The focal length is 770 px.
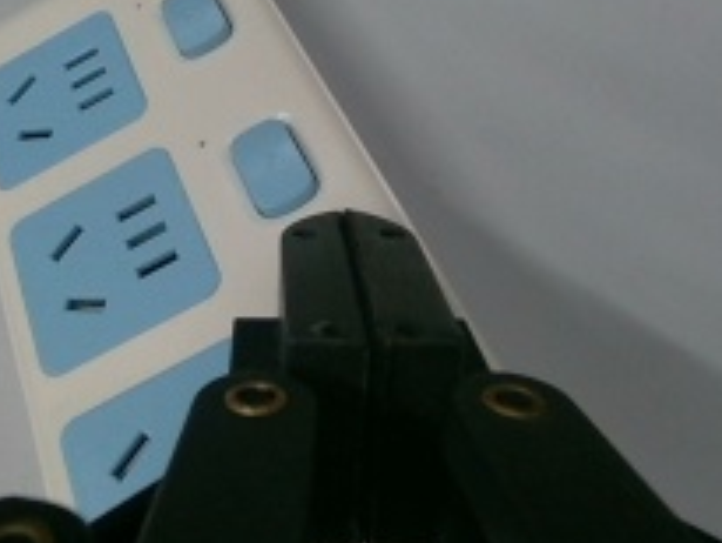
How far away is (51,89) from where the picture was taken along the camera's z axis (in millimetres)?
151

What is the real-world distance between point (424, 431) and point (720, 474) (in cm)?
7.2

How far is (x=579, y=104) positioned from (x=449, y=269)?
4.4cm

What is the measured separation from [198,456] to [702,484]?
0.309 feet

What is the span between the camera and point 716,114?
15.3cm

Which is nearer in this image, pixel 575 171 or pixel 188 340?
pixel 188 340

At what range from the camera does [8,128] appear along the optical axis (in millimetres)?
148

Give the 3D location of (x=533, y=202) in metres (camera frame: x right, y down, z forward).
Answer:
(0.033, -0.014, 0.153)

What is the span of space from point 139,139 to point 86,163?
0.037 ft

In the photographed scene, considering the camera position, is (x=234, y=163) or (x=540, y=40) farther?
(x=540, y=40)

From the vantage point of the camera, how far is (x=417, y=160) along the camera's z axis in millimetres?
162

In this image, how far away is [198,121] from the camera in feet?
0.457

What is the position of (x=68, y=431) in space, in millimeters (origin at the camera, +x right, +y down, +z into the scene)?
(-47, 26, 119)

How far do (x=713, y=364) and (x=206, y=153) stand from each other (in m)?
0.093

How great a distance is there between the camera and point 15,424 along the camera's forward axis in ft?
0.505

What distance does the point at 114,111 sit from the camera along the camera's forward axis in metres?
0.145

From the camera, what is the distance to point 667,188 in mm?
149

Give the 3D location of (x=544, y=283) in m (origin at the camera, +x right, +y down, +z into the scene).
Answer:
(0.033, 0.002, 0.146)

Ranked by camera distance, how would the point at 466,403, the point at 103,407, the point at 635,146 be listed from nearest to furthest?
the point at 466,403 → the point at 103,407 → the point at 635,146

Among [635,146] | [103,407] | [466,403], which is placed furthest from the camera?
[635,146]

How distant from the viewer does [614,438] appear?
5.28 inches

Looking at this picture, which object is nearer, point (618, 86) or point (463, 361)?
point (463, 361)
